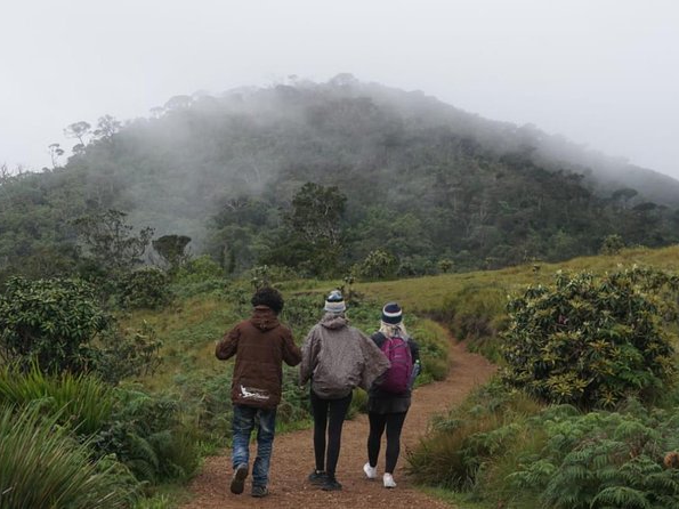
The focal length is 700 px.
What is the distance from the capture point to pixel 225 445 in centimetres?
812

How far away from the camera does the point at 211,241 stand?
71952 millimetres

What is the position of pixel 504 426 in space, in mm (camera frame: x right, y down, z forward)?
(1497, 1554, 6279)

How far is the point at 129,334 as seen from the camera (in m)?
16.4

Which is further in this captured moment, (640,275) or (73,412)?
(640,275)

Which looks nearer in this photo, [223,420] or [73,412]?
[73,412]

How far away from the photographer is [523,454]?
18.0ft

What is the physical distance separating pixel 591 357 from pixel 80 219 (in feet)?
158

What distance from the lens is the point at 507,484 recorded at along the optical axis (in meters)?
5.51

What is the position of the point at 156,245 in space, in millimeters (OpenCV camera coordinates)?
(-13380, -626, 51266)

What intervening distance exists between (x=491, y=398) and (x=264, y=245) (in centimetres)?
5545

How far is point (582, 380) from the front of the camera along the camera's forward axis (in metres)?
7.38

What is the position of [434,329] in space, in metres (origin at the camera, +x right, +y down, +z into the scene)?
(2.75, 2.17, 20.15)

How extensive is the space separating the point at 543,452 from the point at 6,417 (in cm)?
381

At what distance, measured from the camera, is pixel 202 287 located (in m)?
35.4

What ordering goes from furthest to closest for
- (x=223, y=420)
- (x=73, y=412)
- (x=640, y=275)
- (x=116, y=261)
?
(x=116, y=261), (x=640, y=275), (x=223, y=420), (x=73, y=412)

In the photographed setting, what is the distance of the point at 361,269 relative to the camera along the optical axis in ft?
141

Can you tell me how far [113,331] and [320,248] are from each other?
3666 cm

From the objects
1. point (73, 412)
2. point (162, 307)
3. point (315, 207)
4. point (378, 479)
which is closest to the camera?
point (73, 412)

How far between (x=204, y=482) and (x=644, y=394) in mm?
4714

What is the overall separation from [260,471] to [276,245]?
49.4 metres

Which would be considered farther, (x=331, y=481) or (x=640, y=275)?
(x=640, y=275)

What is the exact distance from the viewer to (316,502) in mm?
5890
